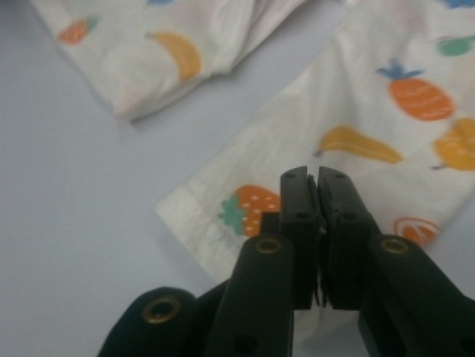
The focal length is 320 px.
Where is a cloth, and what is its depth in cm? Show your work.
Location: (397, 112)
Endpoints: (317, 58), (465, 198)
Apparent size = sqrt((465 - 317)^2 + (198 - 58)^2) = 204 px
Physical size ≈ 10.4 cm
Distance from the camera = focal length * physical size / apparent size = 320 * 10.4 / 204 = 16.3 cm
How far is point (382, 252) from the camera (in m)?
0.070
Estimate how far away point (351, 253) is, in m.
0.077
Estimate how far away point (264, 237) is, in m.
0.077
